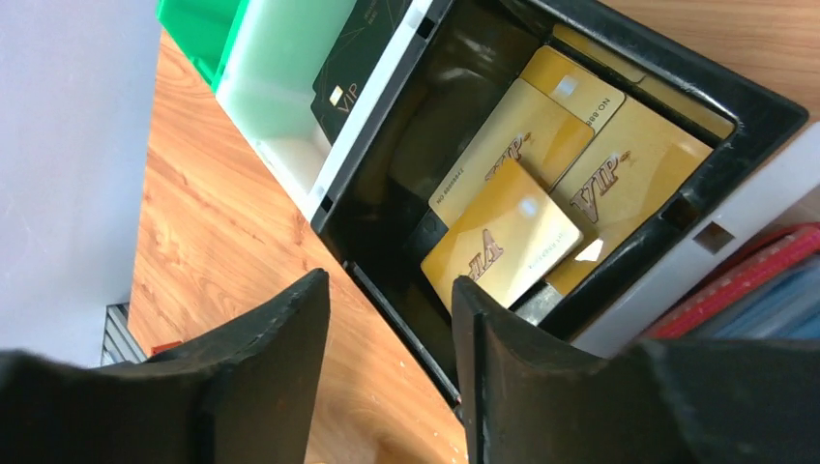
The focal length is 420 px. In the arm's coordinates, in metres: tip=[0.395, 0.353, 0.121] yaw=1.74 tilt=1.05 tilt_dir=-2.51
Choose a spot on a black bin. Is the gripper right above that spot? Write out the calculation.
Black bin: at (764, 116)
Where the gripper would land: (494, 265)
Error right in the picture: about 0.104 m
Error up in the picture: about 0.045 m
Picture right, in the arm's axes = (cos(yaw), sin(yaw)) = (cos(1.74), sin(1.74)) = (-0.168, 0.986)
Picture up, in the arm's axes = (-sin(yaw), cos(yaw)) = (-0.986, -0.168)
Move = error right * picture right + error up * picture up = 0.104 * (-0.168, 0.986) + 0.045 * (-0.986, -0.168) = (-0.062, 0.095) m
New position = tip + move = (0.395, 0.353) + (-0.062, 0.095) = (0.333, 0.448) m
Distance to move = sqrt((-0.062)^2 + 0.095^2) = 0.113 m
Lined up (within 0.02 m)? 0.113 >= 0.02, so no
